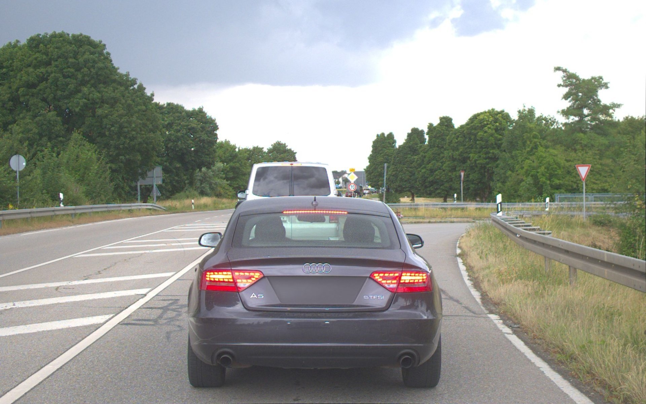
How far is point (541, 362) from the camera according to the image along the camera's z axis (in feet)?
32.4

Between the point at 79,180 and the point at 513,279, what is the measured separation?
139 feet

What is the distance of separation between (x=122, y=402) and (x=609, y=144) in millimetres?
74070

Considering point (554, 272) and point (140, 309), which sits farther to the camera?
point (554, 272)

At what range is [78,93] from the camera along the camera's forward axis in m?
76.3

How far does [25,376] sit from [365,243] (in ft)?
10.1

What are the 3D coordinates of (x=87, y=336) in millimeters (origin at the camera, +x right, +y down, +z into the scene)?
(-2305, 1361, 11384)

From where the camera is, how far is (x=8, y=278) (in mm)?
17991

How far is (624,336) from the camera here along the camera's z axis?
9893 millimetres

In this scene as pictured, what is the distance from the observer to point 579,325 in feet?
35.5

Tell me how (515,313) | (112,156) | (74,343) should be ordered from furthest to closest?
(112,156)
(515,313)
(74,343)

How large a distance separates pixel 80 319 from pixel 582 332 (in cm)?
561

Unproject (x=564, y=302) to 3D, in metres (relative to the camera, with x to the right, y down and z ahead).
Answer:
(2.69, 1.14, 12.73)

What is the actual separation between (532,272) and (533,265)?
1.19 m

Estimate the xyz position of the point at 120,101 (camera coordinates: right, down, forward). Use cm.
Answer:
(-1330, -634, 7669)

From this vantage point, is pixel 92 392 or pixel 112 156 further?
pixel 112 156

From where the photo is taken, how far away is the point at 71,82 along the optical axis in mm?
75962

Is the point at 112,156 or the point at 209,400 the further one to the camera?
the point at 112,156

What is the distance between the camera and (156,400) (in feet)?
26.7

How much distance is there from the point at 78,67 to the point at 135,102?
14.7ft

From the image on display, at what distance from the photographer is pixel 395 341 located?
7.41 m

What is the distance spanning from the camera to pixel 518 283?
50.4ft

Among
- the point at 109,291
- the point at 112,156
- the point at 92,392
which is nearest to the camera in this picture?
the point at 92,392
